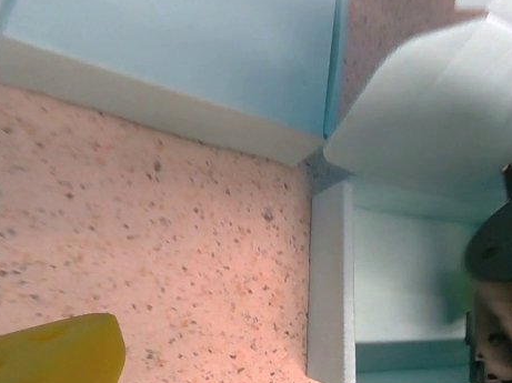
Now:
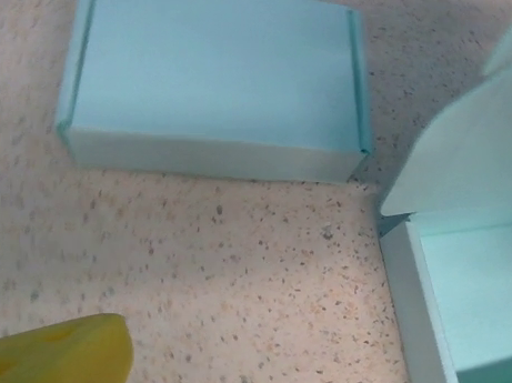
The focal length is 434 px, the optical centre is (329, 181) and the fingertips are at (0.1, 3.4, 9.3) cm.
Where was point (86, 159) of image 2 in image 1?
[9, 74]
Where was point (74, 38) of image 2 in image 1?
out of view
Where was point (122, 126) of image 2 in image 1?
[65, 46]
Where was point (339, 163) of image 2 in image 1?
[295, 144]
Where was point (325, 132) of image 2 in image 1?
[289, 107]
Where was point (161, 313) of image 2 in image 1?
[68, 267]
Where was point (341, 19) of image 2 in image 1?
out of view
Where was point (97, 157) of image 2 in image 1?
[24, 75]
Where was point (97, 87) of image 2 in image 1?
out of view
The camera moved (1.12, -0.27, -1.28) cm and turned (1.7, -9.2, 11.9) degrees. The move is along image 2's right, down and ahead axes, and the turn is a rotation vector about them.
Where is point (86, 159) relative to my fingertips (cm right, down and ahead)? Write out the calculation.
Match in image 1: (9, 74)
Lens distortion: small
Corrected for the turn = (9, 74) rotated by (-1.7, 9.2, -11.9) degrees = (95, 152)
Disparity in x = 95 − 86 = 9 px, too small to triangulate
Depth ≈ 21.9 cm
Right of the camera = (x − centre x) × depth ÷ focal length = (86 − 329) × 21.9 ÷ 434 = -12.3 cm
Down from the camera = (y − centre y) × depth ÷ focal length = (159 − 181) × 21.9 ÷ 434 = -1.1 cm
Offset = (right, down, depth) − fingertips = (-12.3, -1.1, 21.9) − (0.1, 3.4, 9.3) = (-12.4, -4.5, 12.6) cm
If I closed now, would that point be between the fingertips? no
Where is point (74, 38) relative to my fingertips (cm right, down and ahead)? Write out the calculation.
Match in image 1: out of view, so can't triangulate
Depth ≈ 20.9 cm
Right of the camera ≈ -12.4 cm
Down from the camera ≈ -7.0 cm
Offset = (right, down, depth) − fingertips = (-12.4, -7.0, 20.9) − (0.1, 3.4, 9.3) = (-12.5, -10.4, 11.6) cm
If I closed now, would that point be between the fingertips? no
